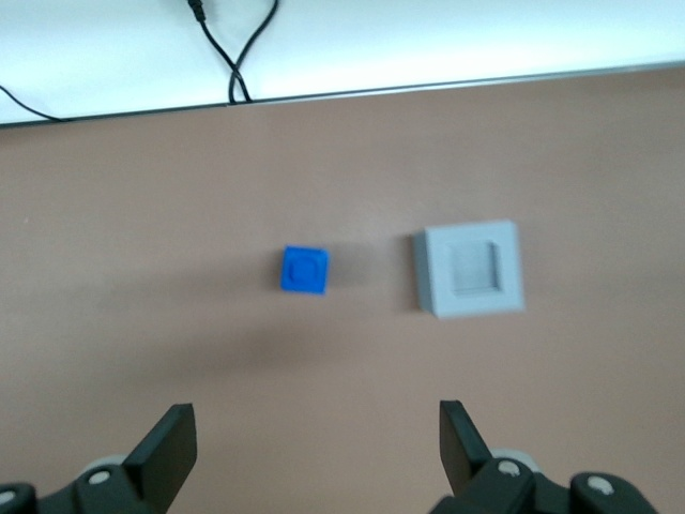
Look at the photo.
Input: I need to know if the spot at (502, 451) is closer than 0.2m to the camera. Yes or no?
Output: no
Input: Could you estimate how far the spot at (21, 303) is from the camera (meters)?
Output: 0.492
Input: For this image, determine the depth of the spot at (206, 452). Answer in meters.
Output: 0.497
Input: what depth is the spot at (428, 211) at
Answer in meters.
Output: 0.508
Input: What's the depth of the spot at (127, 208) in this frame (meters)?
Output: 0.498
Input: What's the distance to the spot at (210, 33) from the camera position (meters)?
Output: 0.490
